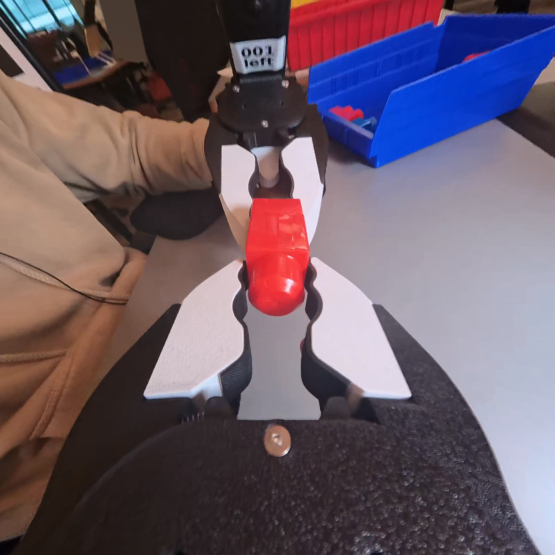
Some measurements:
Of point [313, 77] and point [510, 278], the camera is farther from point [313, 77].
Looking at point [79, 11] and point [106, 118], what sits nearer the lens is point [106, 118].
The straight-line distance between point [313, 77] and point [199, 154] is 0.263 metres.
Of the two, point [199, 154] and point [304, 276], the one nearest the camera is point [304, 276].
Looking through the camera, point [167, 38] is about 0.935 metres away.
